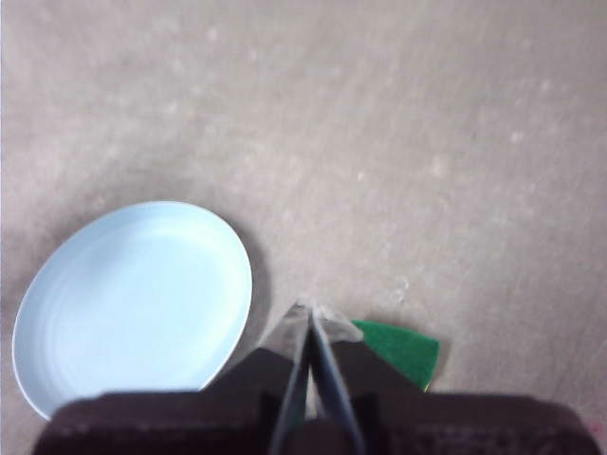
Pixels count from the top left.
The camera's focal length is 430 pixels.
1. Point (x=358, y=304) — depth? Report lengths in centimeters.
35.9
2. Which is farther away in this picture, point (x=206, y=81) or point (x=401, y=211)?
point (x=206, y=81)
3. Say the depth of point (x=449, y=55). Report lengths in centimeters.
51.7
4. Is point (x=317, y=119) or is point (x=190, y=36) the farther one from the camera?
point (x=190, y=36)
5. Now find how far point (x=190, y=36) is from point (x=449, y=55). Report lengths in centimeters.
35.5
